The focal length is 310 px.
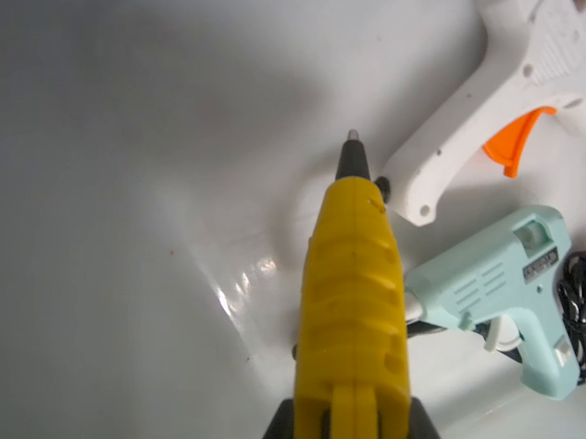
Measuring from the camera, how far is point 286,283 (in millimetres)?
147

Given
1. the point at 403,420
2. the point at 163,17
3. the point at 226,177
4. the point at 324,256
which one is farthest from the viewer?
the point at 226,177

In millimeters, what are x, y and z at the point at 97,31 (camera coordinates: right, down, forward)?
(-55, -51, 104)

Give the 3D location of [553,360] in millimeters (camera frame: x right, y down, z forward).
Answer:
(148, 76, 148)

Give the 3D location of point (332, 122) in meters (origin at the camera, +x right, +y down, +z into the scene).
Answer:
(0.017, -0.035, 0.121)

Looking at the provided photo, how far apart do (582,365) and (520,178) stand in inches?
5.49

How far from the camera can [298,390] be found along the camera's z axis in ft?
0.232

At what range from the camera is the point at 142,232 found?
127 mm

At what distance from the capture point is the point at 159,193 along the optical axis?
0.405 feet

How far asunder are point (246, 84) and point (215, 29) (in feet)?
0.055

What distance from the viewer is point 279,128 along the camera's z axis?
120 millimetres

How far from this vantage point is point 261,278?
0.472 feet

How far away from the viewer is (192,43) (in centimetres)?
10.8

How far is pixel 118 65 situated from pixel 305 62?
58 mm

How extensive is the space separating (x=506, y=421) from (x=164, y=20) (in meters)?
0.338

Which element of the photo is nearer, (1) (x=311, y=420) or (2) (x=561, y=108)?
(1) (x=311, y=420)

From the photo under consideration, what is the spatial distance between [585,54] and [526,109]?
0.029 m

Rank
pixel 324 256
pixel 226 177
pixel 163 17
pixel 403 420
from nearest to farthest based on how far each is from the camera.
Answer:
pixel 403 420
pixel 324 256
pixel 163 17
pixel 226 177

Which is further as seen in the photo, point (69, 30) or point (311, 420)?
point (69, 30)

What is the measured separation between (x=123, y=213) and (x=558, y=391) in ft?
0.791

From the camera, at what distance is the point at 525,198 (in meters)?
0.153

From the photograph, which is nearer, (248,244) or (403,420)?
(403,420)

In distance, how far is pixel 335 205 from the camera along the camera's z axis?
89mm
